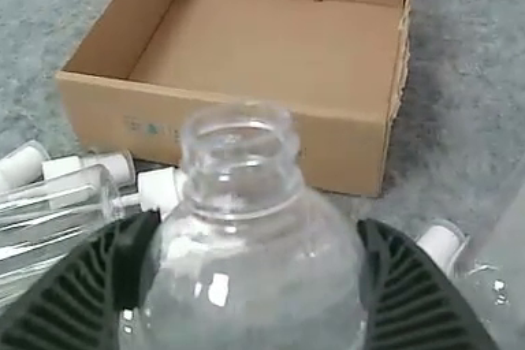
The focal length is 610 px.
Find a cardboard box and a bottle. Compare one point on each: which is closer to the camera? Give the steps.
Cardboard box: pixel (287, 15), depth ~ 38.7 cm
Bottle: pixel (252, 315), depth ~ 10.8 cm
Comparison: 10.8 < 38.7
Closer: bottle
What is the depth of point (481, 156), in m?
0.296
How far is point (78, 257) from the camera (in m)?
0.107
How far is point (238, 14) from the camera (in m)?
0.393
